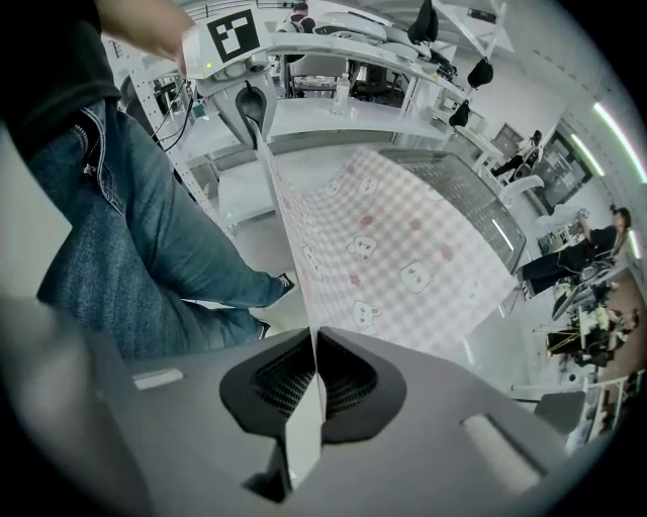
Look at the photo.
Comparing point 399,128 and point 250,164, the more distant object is point 250,164.
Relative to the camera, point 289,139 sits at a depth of 1164 mm.
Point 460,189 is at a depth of 458 mm.
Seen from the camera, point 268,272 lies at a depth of 935 mm.
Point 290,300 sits 872 mm from the camera.
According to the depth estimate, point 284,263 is 970 mm from the camera.
